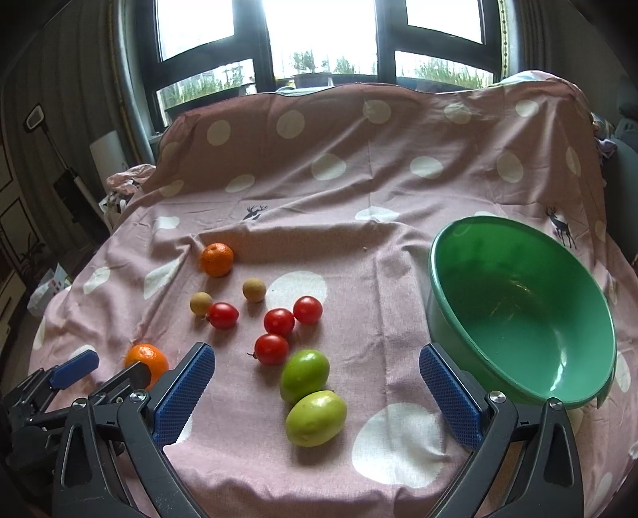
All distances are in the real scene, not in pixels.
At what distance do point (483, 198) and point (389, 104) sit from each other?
0.990ft

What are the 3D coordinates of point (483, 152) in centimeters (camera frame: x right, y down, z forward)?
(36.2, -26.6, 40.0)

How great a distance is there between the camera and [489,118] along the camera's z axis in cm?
38.7

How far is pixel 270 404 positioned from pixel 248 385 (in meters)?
0.028

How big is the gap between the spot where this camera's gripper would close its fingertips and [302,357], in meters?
0.057

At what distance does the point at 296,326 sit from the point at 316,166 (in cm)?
34.1

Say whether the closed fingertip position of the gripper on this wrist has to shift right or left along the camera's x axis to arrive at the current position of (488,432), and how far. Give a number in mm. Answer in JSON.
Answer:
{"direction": "right", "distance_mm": 49}

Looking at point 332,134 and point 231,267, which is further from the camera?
point 332,134

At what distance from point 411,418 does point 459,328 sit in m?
0.072

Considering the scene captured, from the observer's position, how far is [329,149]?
0.460 m

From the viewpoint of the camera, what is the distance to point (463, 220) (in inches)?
8.20

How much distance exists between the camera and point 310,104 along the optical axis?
1.562 ft

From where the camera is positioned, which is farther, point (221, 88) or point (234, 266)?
point (221, 88)

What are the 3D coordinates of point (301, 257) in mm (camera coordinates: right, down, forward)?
(-21, -20, 303)

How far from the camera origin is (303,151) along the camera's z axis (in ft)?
1.616

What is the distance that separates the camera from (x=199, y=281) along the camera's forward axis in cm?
29.5

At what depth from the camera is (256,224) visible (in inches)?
12.73

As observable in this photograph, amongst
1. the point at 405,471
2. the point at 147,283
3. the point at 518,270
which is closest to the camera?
the point at 405,471

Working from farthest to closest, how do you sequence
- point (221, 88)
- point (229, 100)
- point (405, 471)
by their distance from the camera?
point (221, 88) → point (229, 100) → point (405, 471)

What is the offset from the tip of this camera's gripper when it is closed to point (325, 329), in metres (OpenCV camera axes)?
(0.006, 0.017, 0.101)

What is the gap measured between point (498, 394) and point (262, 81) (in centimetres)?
129.9

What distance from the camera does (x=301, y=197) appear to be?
42.4 cm

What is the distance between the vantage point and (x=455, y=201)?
1.243 ft

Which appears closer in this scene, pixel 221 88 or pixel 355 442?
pixel 355 442

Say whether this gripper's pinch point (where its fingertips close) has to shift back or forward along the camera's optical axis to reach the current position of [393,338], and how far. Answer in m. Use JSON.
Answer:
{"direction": "forward", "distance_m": 0.060}

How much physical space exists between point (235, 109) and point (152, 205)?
1.025 ft

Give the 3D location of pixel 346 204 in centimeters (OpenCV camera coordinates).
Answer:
(4.7, -11.3, 39.0)
